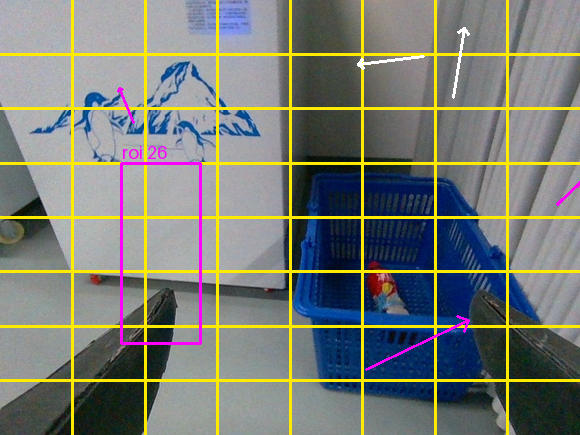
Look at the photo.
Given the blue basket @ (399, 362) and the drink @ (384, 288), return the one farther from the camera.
the drink

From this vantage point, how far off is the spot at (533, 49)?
~0.489 metres

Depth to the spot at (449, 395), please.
~0.635 metres

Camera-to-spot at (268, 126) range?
~0.631 metres

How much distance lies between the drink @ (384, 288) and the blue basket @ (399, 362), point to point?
~0.207 metres

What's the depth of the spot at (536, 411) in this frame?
~0.078 metres

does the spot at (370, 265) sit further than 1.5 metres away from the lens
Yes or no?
no

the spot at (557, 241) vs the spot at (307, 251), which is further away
the spot at (307, 251)

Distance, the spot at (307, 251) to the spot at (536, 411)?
~0.566 metres

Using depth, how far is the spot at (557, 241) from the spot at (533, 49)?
~0.264 metres

